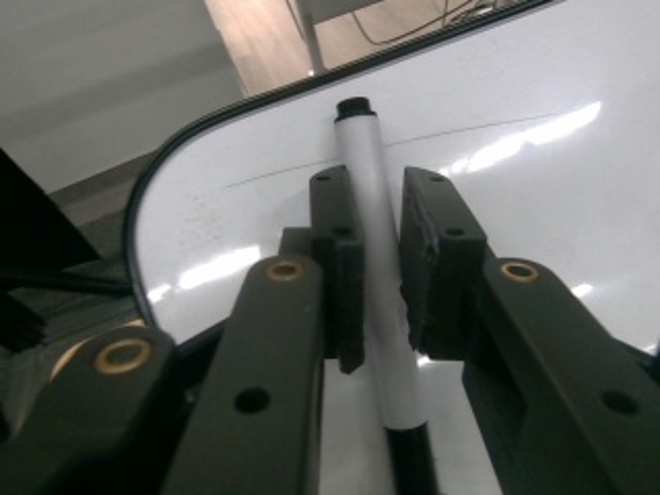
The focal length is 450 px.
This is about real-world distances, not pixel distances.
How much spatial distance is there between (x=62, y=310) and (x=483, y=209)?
55.62 inches

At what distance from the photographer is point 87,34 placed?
1.17 m

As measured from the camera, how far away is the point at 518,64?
0.366ft

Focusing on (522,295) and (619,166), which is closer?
(522,295)

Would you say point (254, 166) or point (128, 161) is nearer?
point (254, 166)

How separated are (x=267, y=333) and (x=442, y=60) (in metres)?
0.09

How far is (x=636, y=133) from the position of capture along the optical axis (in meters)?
0.11

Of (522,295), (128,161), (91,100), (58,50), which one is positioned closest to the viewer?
(522,295)

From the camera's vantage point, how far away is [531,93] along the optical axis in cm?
11.1

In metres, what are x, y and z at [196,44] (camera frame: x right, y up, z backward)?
(-0.378, 0.578, -1.284)

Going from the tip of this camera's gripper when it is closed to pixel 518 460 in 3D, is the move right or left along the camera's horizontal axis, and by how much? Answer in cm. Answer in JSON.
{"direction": "right", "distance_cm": 1.8}

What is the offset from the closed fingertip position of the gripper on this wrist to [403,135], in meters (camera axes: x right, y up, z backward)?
(0.009, 0.023, -0.003)

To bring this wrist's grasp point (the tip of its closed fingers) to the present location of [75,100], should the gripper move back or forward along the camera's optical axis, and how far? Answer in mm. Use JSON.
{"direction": "forward", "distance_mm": 1158}

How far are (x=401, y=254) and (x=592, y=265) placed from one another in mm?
52

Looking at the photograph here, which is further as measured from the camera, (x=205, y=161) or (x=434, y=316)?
(x=205, y=161)

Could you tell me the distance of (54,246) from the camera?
1.18m

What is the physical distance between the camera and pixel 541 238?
11.1 centimetres

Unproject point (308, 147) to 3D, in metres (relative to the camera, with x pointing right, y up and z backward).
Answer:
(-0.005, 0.024, -0.110)

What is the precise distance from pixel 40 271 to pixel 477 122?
51.72 inches

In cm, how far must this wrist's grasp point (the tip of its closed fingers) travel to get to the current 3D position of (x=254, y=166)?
3.1

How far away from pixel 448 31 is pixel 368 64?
23 mm

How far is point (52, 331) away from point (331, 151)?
1.39 m

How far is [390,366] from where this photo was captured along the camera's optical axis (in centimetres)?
9.9

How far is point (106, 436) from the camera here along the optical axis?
5.1 centimetres

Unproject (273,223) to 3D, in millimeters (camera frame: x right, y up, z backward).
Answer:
(-14, 6, -109)

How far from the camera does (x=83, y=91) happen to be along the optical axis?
4.132ft

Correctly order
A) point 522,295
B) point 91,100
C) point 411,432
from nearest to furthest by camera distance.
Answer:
point 522,295, point 411,432, point 91,100
